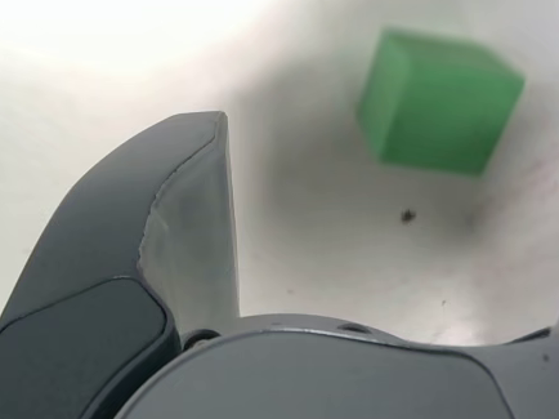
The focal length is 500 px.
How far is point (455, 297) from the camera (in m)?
0.271
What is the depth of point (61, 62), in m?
0.208
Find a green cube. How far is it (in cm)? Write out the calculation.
Location: (439, 99)
Edges: (364, 90), (509, 117)
Apparent size = sqrt((509 - 364)^2 + (117 - 90)^2) = 147 px
Physical size ≈ 5.4 cm
Depth = focal length * physical size / apparent size = 500 * 5.4 / 147 = 18.4 cm
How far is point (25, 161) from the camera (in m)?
0.234
